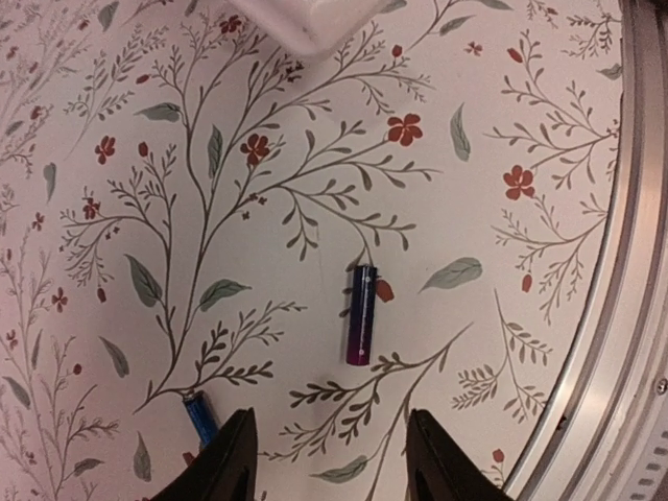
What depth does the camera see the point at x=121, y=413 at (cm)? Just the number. 15.7
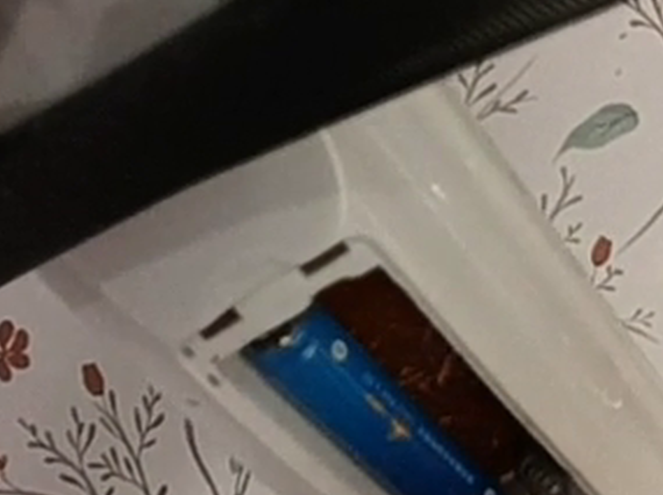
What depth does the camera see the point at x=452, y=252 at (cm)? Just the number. 7.6
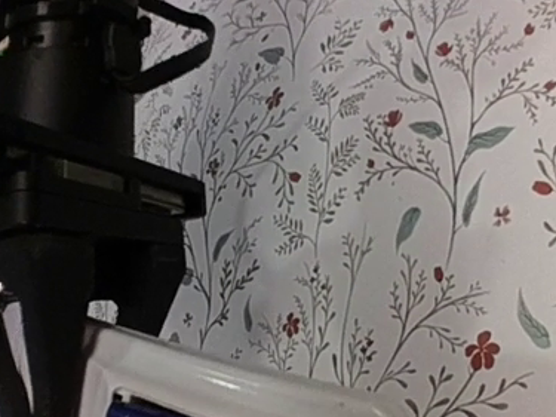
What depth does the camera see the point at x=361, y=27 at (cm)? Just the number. 35.8
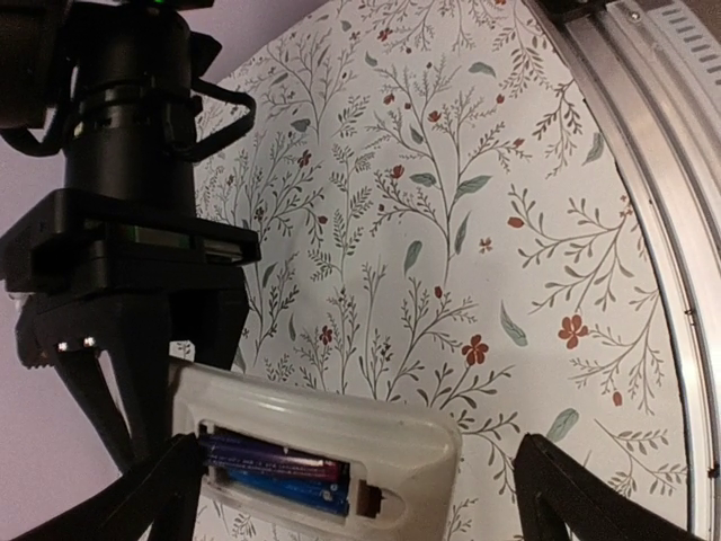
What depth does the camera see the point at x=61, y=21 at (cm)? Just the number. 10.0
